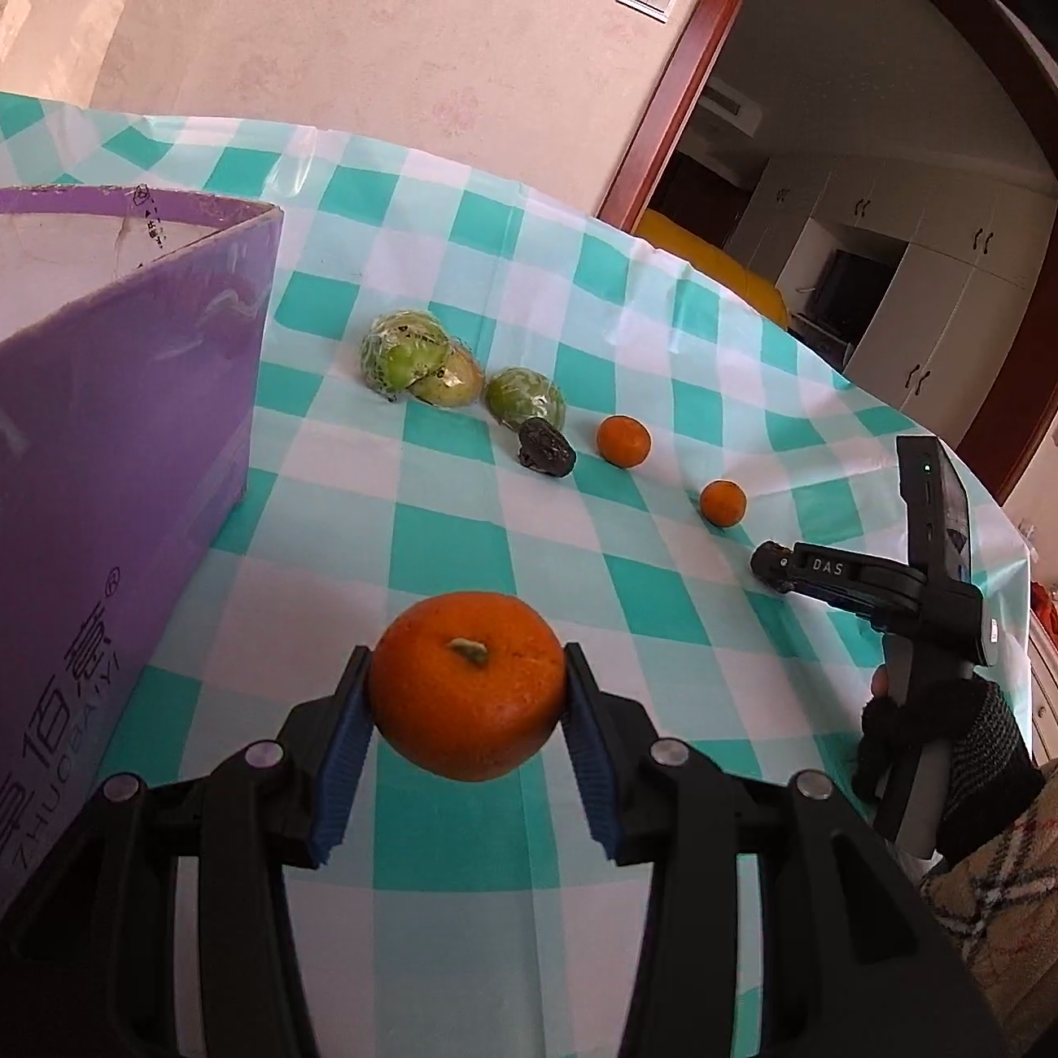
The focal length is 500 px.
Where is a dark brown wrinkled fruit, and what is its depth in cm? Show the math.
Pixel: (545, 449)
Endpoints: (517, 436), (576, 457)
Apparent span = √((576 - 517)² + (457 - 436)²) = 63 px
Physical span ≈ 3.8 cm
Distance from the camera = focal length × physical span / apparent span = 500 × 3.8 / 63 = 30.2 cm
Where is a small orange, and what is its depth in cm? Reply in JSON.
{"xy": [622, 439], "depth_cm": 34.9}
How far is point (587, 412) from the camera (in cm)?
39.6
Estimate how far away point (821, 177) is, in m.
2.050
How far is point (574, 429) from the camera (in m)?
0.379
